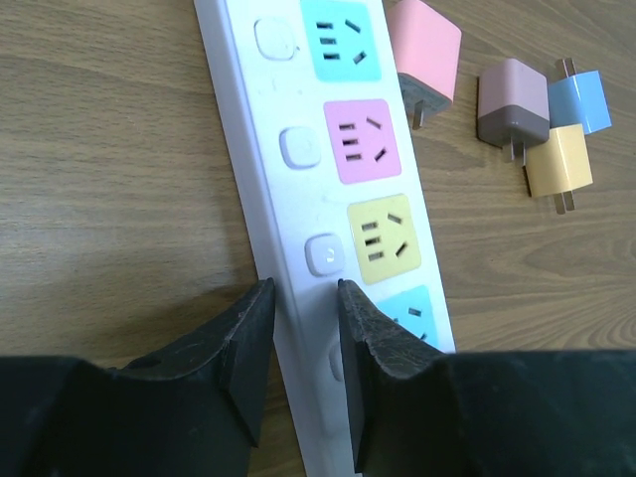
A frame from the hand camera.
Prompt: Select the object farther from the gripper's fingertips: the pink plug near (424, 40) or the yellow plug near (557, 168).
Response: the yellow plug

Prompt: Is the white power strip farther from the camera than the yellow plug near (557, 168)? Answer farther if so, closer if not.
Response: closer

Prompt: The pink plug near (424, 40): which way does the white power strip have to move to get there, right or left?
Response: right

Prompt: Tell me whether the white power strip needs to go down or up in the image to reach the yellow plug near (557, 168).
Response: down

